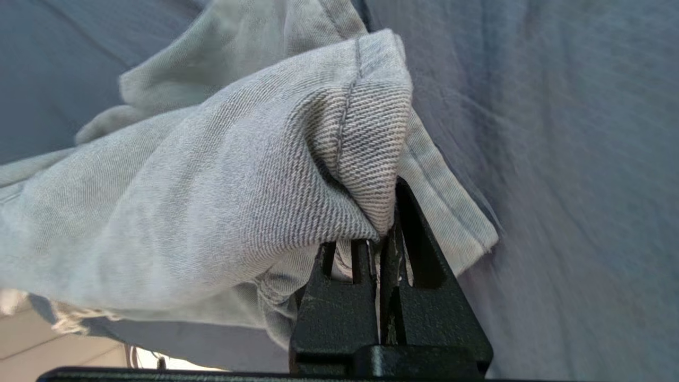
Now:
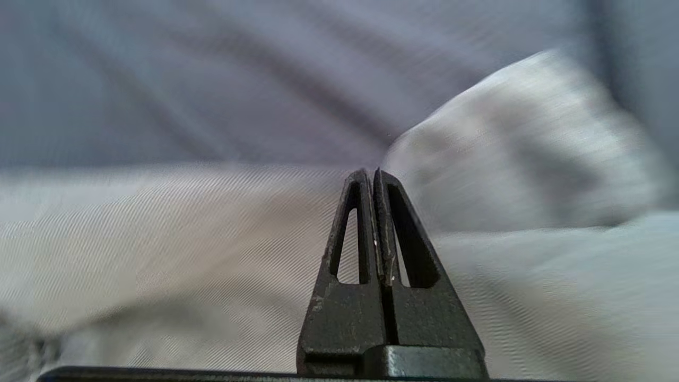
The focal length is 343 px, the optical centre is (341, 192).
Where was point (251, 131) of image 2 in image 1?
[144, 48]
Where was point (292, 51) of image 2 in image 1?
out of view
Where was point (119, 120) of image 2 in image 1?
[70, 59]
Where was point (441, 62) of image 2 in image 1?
out of view
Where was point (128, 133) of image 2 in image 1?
[76, 67]
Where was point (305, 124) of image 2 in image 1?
[171, 34]
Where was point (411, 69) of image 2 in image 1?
out of view
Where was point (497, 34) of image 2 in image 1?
out of view
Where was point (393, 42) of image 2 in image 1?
out of view
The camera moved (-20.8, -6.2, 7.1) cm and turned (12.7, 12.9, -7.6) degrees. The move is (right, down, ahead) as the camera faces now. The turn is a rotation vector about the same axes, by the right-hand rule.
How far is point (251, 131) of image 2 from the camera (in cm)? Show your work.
Match in image 1: (144, 48)
Lens distortion: small
Corrected for the turn = (144, 48) rotated by (-12.7, -12.9, 7.6) degrees = (66, 84)
Disparity in x = 66 - 251 = -185 px
Pixels from centre = 66 - 341 = -275 px
Depth = (focal length · move right - pixels from centre · move ahead) / disparity = (343 · (-20.8) - (-275) · 7.1) / (-185) = (-7134.4 - (-1952.5)) / (-185) = -5181.9 / (-185) = 28.0 cm
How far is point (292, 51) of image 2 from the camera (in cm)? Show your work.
Match in image 1: out of view, so can't triangulate
Depth by eye ≈ 27.7 cm
